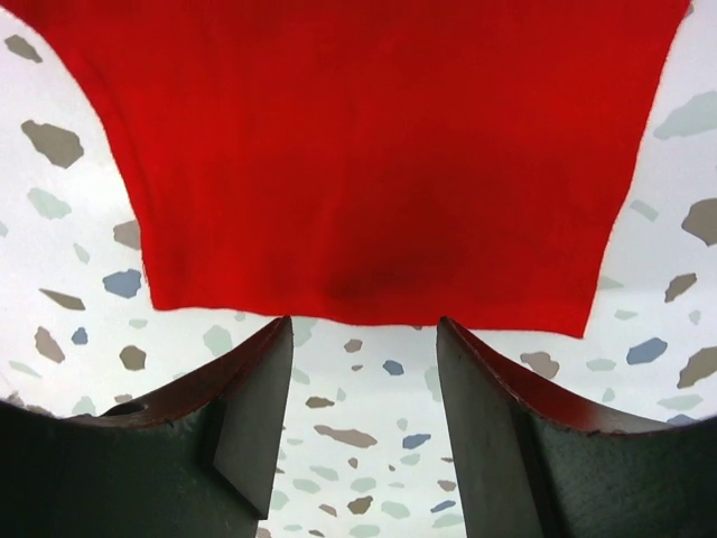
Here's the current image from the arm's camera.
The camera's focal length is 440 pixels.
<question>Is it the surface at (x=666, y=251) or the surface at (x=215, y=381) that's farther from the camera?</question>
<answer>the surface at (x=666, y=251)</answer>
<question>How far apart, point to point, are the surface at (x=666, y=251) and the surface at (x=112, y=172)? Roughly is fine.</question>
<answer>194 millimetres</answer>
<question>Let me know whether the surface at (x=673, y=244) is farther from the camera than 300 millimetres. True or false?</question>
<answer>false</answer>
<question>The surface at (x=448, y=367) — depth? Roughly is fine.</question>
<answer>128 millimetres</answer>
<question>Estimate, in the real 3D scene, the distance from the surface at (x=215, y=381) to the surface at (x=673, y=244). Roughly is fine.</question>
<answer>153 millimetres</answer>
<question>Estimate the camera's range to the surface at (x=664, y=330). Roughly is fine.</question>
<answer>169 millimetres</answer>
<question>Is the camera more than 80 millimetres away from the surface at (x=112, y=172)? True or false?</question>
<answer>true</answer>
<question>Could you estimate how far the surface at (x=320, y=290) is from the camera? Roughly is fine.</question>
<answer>170 millimetres</answer>
